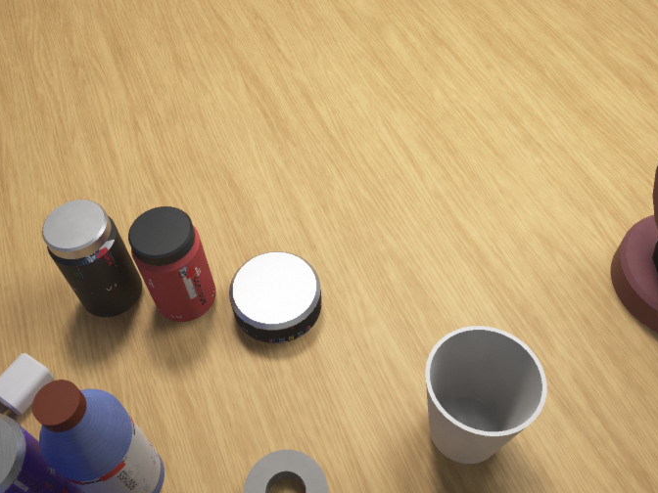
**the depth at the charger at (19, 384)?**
562 mm

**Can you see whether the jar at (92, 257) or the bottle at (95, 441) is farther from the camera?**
the jar

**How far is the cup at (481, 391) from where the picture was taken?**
553 mm

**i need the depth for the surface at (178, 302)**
585 mm

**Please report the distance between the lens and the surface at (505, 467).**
536 mm

